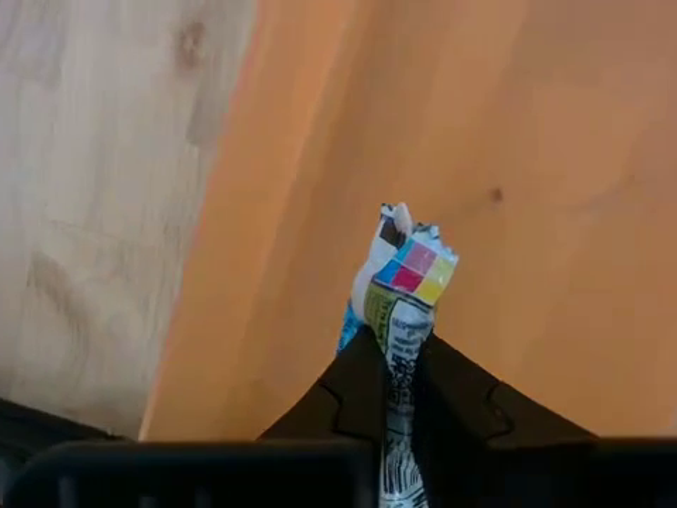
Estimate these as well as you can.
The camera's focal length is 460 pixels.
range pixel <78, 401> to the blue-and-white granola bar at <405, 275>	16.4 cm
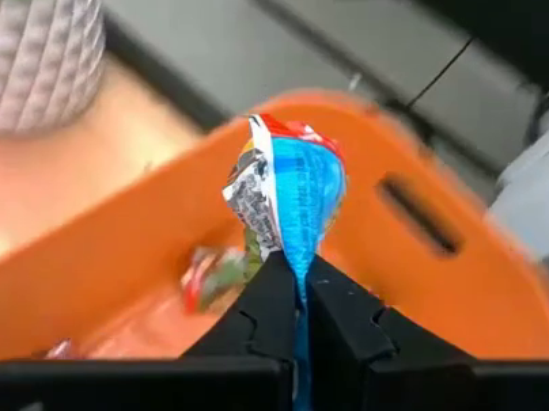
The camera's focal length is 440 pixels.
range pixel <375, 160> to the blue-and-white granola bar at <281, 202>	16.6 cm
